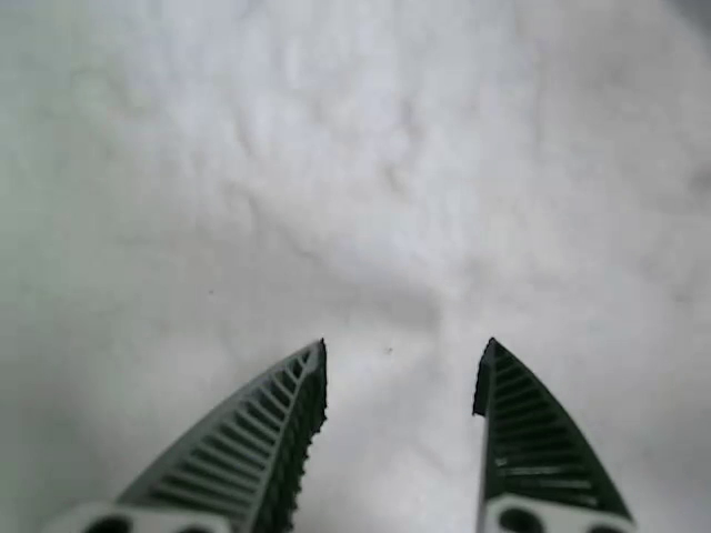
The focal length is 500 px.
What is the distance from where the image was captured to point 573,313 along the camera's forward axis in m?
0.14

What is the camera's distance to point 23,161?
141mm

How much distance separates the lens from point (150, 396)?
15.3 cm

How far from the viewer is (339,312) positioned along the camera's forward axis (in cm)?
14.2

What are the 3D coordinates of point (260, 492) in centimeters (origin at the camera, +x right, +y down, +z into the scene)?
(-1.6, 3.6, 8.2)

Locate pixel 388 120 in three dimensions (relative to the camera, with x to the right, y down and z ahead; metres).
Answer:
(0.008, -0.038, 0.130)

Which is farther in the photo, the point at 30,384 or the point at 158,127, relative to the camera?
the point at 30,384

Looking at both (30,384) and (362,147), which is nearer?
(362,147)

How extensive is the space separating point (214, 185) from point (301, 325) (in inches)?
1.80

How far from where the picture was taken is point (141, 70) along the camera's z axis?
0.13 metres

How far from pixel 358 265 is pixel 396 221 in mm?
16

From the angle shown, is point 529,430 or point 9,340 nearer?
point 529,430

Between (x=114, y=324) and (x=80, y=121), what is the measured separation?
58mm

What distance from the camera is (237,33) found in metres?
0.13

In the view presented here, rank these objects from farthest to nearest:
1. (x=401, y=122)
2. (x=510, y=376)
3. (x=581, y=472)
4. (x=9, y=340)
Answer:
(x=9, y=340)
(x=401, y=122)
(x=510, y=376)
(x=581, y=472)

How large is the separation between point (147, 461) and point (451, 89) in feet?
0.47

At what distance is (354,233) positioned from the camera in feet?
0.45

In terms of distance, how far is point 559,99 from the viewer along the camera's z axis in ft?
0.41

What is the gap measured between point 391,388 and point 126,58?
11.5 centimetres

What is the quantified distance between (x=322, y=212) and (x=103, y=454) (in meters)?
0.10

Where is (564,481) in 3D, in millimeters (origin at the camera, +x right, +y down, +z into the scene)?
(34, 35, 82)

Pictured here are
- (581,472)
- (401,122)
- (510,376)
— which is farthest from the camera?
(401,122)

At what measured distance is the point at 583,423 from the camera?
0.466 ft
